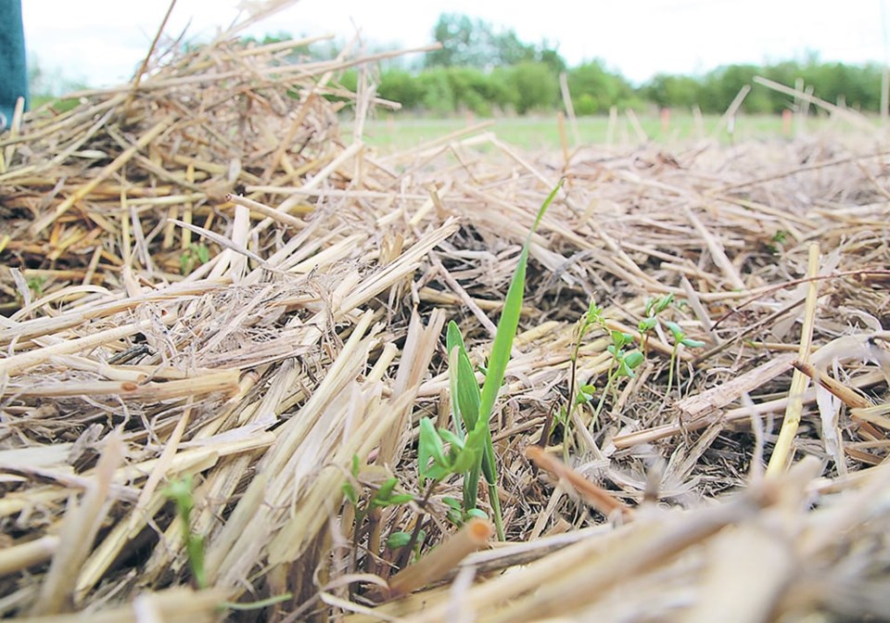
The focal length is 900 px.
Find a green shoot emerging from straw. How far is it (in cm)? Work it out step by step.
Location: (476, 400)
Edge pixels: (465, 517), (560, 181)
Apparent size = √((560 − 465)² + (517 − 181)²) = 349 px
True size ≈ 13.9 cm
Distance from the camera = focal length × true size ÷ apparent size = 900 × 13.9 ÷ 349 = 35.8 cm
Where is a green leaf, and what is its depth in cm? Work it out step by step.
Location: (509, 321)
Edge pixels: (481, 419), (561, 180)
Apparent size = √((561 − 481)² + (419 − 180)²) = 252 px
True size ≈ 10.0 cm
Distance from the camera = focal length × true size ÷ apparent size = 900 × 10.0 ÷ 252 = 35.7 cm
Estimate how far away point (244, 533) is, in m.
0.350
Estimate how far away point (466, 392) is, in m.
0.365
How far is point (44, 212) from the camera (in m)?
0.446
